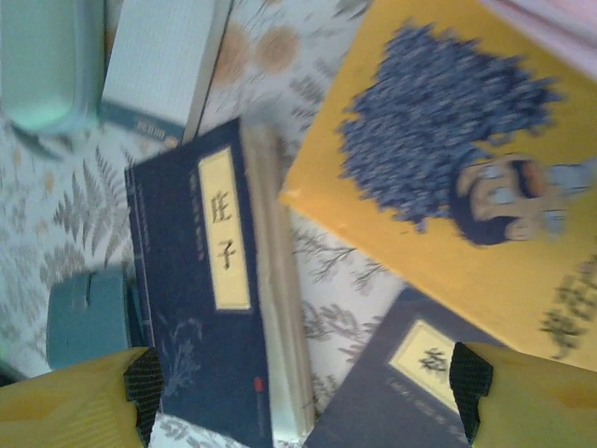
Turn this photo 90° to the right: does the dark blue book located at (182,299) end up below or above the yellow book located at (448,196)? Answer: Above
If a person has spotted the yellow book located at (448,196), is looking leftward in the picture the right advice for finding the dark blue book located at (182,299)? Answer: Yes
